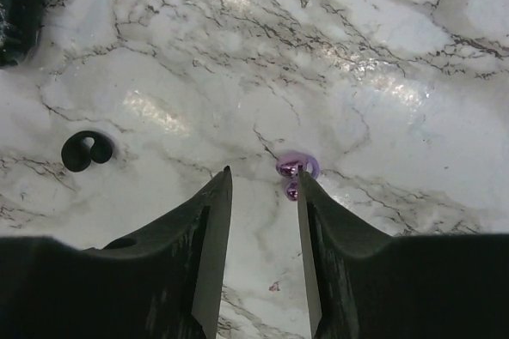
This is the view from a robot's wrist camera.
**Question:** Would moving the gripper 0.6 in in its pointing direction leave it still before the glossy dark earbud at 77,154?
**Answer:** yes

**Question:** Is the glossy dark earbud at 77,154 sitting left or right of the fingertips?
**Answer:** left

